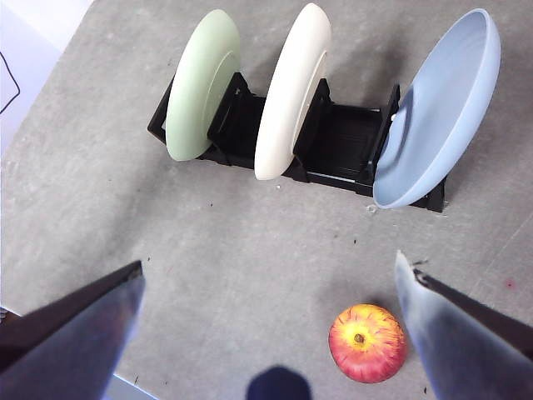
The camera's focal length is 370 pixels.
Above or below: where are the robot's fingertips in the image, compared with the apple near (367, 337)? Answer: above
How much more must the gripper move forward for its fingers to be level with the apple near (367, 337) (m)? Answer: ~0.161 m
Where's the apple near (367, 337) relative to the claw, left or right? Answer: right
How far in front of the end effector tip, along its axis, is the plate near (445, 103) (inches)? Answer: ~10.9 in
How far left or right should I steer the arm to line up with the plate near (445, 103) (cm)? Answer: 17.6 cm to the right
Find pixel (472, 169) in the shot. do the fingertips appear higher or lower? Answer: lower
